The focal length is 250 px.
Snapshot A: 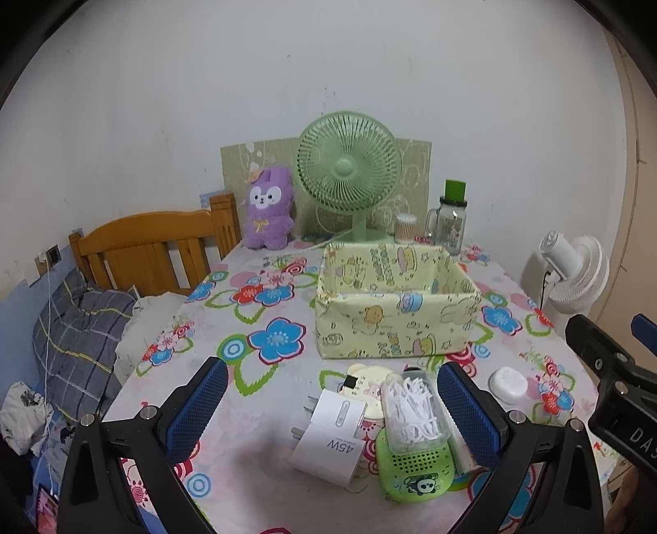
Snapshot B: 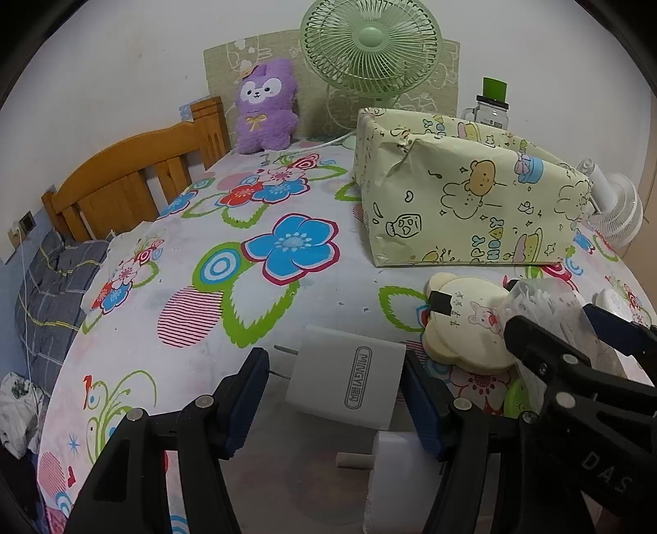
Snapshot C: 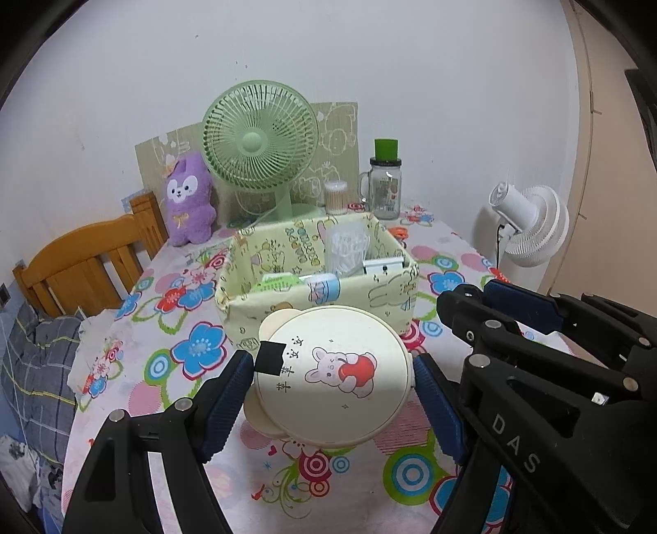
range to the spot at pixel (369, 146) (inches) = 23.1
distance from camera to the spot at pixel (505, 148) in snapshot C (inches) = 24.6
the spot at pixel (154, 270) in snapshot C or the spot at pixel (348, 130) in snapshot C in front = spot at pixel (154, 270) in snapshot C
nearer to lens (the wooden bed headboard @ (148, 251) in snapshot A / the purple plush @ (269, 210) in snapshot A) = purple plush
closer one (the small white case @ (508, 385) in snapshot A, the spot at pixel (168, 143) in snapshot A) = small white case @ (508, 385) in snapshot A
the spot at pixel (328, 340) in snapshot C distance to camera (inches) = 4.7
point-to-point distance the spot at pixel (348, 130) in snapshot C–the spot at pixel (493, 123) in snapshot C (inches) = 19.9
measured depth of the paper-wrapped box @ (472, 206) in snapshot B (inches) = 5.4
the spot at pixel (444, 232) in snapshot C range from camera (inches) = 19.9
